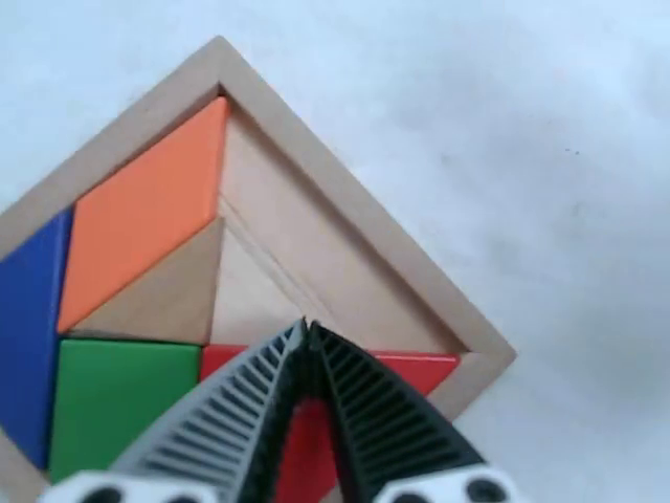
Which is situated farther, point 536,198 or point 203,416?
point 536,198

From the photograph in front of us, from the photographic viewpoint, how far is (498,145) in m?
0.124

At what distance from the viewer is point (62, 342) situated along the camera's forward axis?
4.70 inches

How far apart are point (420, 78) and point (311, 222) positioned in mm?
46

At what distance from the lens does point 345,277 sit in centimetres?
12.6

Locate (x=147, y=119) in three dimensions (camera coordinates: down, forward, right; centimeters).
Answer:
(-3.3, 12.5, -4.6)

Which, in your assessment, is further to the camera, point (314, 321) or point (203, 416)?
point (314, 321)

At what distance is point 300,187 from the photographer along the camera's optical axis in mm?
126

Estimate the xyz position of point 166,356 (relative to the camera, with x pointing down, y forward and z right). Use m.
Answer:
(0.028, 0.120, -0.039)

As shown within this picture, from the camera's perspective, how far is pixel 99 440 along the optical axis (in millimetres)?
119

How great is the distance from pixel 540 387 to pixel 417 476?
0.197 feet

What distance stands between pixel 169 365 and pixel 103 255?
0.033 meters

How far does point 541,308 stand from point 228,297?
0.270 feet

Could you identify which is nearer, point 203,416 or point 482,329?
point 203,416

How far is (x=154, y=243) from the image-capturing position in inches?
4.81

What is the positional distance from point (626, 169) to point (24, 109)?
6.27 inches

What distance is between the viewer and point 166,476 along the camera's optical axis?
0.082 meters

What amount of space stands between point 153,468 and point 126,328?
46mm

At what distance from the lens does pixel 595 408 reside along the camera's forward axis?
0.417ft

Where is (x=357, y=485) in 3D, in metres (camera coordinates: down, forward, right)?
(0.042, 0.084, 0.006)

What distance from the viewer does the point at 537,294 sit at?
12.5cm
